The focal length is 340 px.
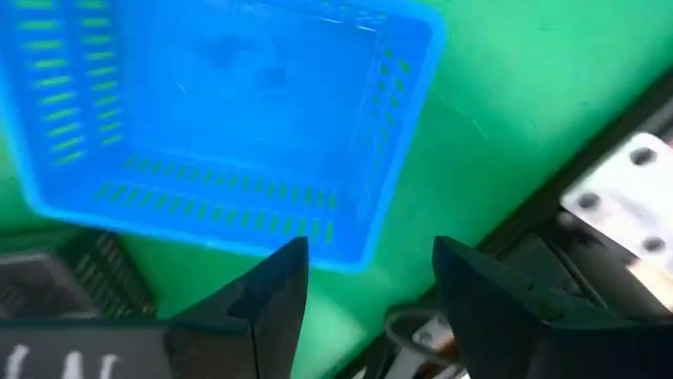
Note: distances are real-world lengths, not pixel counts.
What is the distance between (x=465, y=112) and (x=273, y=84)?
4.01 inches

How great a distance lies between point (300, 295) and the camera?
0.090 metres

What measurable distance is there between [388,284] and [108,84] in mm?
210

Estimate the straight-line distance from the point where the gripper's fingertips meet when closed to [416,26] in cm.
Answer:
8.8

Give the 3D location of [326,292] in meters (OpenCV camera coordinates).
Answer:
(-0.008, 0.075, 0.250)

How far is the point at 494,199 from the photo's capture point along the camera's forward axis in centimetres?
20.6

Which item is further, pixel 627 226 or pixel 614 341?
pixel 627 226

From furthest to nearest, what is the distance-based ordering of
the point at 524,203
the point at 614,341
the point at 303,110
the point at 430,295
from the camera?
1. the point at 430,295
2. the point at 524,203
3. the point at 303,110
4. the point at 614,341

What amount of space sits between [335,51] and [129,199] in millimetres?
128

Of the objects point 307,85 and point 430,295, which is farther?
point 430,295

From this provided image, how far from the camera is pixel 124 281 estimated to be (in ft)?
0.747

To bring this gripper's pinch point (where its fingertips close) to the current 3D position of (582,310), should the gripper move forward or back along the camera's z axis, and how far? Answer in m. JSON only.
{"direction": "back", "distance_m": 0.048}

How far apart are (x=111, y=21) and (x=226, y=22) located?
5.5cm

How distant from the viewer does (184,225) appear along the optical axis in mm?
169

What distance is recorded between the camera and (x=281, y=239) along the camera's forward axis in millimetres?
176

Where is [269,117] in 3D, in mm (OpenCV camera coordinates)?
(-37, -40, 184)

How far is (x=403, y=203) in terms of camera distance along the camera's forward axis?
211mm

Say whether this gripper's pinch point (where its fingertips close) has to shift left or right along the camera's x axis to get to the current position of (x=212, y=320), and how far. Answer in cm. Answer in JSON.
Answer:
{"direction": "left", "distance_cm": 3.1}

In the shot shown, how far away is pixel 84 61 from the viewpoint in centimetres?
16.1

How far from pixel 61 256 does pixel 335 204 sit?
0.155 m

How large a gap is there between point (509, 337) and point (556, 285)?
13.2 centimetres

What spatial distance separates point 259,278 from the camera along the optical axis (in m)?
0.073

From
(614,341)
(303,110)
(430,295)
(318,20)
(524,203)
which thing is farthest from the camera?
(430,295)

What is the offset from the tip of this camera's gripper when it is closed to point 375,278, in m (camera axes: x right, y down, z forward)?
(0.017, 0.044, 0.133)

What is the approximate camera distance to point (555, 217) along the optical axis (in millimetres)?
197

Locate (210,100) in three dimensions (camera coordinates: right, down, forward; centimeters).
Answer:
(-6.7, -4.8, 18.0)

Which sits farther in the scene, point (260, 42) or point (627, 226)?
point (627, 226)
